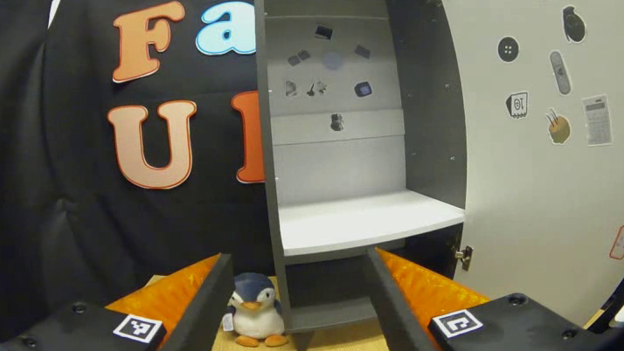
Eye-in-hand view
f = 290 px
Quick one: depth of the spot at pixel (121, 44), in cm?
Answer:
69.0 cm
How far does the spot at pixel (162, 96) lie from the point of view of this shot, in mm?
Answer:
750 mm
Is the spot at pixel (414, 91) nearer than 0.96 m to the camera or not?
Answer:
Yes
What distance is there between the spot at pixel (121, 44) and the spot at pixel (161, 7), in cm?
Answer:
21.0 cm
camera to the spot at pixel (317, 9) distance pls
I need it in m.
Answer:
0.631 m
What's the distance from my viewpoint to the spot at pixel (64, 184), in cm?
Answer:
67.5 cm
